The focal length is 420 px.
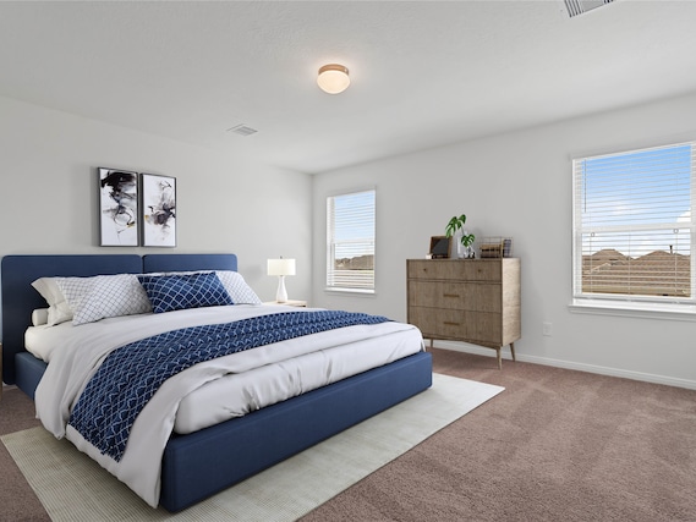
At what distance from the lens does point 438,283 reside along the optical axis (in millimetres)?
4420

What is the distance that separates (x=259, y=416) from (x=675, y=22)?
3.18 meters

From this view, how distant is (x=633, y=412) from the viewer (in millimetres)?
2966

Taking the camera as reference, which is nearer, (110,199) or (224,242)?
(110,199)

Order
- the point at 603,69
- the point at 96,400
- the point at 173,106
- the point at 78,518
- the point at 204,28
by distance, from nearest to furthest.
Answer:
the point at 78,518
the point at 96,400
the point at 204,28
the point at 603,69
the point at 173,106

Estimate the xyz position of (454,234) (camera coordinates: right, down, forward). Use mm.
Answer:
(1221, -310, 4841)

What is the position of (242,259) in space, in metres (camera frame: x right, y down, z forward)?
(-1.35, -0.02, 5.32)

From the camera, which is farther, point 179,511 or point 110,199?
point 110,199

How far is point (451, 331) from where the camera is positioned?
14.2 feet

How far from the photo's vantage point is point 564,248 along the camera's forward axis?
13.6 ft

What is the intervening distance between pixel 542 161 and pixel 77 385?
4319 millimetres

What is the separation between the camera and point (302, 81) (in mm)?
3150

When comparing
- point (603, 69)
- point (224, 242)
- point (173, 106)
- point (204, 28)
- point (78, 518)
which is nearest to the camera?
point (78, 518)

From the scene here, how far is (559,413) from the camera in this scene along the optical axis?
9.63 feet

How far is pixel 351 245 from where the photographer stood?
5.94 metres

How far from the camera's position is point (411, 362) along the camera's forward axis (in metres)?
3.12

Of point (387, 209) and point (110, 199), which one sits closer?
point (110, 199)

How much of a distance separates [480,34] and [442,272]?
7.76ft

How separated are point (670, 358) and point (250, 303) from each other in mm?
3758

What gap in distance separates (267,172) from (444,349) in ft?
10.6

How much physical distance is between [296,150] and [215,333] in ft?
10.4

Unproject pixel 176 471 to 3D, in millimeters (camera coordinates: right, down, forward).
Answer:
(-699, 858, 1687)

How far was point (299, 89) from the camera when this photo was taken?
3.31 meters
